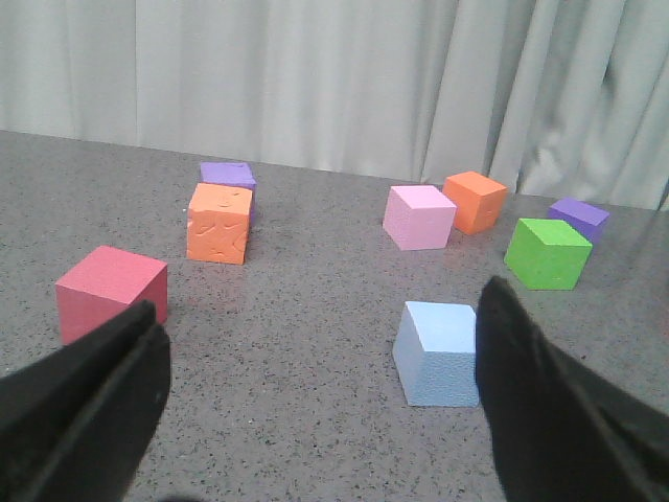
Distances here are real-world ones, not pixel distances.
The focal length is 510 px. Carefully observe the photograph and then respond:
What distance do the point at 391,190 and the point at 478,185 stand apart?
126 millimetres

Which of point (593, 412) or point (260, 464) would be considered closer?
point (593, 412)

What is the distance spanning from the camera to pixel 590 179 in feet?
2.78

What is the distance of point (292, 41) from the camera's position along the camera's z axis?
2.387 feet

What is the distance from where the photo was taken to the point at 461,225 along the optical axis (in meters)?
0.69

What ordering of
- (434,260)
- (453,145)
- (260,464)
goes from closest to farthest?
(260,464)
(434,260)
(453,145)

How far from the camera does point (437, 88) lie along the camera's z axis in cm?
76.5

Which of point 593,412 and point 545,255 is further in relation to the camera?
point 545,255

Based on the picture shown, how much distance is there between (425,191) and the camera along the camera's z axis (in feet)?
2.12

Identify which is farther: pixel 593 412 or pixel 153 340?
pixel 153 340

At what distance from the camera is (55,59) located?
0.72m

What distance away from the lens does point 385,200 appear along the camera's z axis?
750 mm

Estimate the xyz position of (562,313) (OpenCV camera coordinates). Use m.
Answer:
(0.248, 0.093, 0.562)

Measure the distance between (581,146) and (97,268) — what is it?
2.380ft

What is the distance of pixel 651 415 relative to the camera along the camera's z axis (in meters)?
0.07

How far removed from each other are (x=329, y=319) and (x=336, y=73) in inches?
15.97

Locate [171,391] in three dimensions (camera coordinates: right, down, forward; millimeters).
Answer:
(-123, 124, 389)

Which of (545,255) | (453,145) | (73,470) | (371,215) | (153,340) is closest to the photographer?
(73,470)

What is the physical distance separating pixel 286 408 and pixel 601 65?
0.67m

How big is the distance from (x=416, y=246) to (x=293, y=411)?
0.30 m

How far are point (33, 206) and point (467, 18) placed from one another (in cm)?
59.1

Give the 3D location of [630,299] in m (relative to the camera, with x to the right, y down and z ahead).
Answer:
(0.348, 0.085, 0.609)

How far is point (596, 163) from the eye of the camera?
2.742 ft
